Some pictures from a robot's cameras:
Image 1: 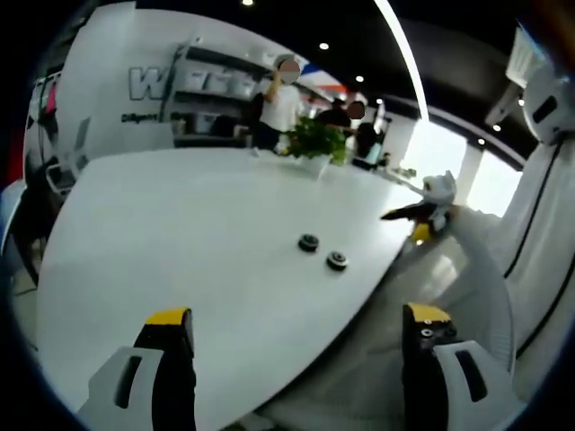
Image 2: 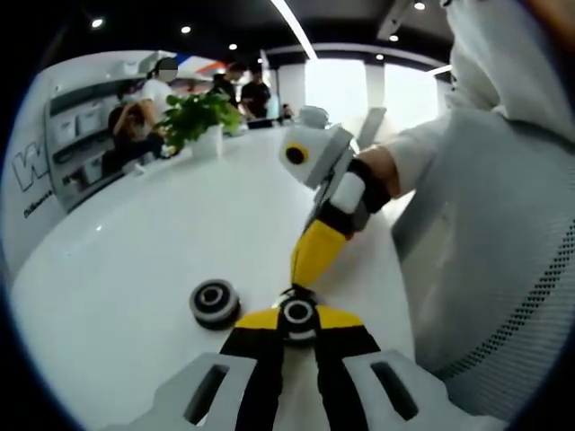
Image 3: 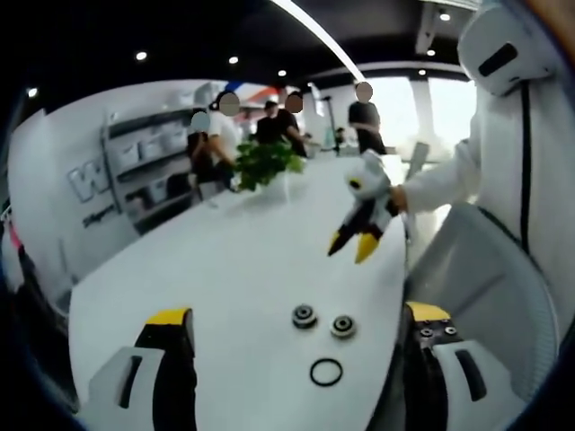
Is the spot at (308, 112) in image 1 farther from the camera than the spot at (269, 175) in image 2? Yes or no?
Yes

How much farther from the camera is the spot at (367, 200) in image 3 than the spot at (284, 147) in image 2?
0.15 metres

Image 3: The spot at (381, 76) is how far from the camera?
3.68 metres

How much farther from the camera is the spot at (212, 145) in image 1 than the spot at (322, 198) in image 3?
1.36 metres

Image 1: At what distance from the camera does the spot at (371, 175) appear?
1.79 metres

